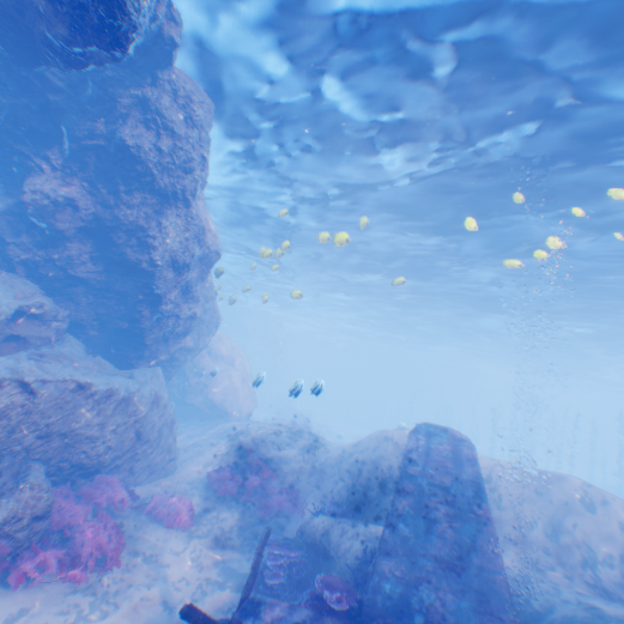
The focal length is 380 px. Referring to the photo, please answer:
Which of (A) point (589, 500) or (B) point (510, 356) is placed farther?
(B) point (510, 356)

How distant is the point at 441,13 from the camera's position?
26.9ft

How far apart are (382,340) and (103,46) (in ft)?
176

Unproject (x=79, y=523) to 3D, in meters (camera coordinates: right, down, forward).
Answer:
(-5.32, 4.84, 9.03)

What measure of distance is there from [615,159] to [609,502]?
9.77 meters

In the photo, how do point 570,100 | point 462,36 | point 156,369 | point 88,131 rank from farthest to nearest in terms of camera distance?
point 156,369 > point 88,131 > point 570,100 > point 462,36

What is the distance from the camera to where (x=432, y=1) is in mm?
7996

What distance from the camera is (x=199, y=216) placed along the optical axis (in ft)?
41.7

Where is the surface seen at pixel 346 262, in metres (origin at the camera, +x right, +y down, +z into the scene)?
(2.40, -3.43, 26.10)

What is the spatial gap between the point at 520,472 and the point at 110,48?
568 inches

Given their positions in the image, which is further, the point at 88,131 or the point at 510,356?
the point at 510,356

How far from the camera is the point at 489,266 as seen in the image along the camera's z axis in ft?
70.3

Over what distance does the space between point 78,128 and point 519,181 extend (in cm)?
1413

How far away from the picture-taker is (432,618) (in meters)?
6.94

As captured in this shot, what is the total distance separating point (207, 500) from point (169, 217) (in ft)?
30.2

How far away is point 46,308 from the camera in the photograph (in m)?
11.1

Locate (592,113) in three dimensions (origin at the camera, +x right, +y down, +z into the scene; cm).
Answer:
(744, -529, 990)

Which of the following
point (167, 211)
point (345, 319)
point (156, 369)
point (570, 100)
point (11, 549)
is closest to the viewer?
point (11, 549)

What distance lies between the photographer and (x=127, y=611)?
7.64 m

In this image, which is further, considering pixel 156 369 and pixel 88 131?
pixel 156 369

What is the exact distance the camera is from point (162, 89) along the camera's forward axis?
10.6 metres

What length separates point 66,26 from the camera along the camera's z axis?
682cm

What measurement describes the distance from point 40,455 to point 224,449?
7309 millimetres
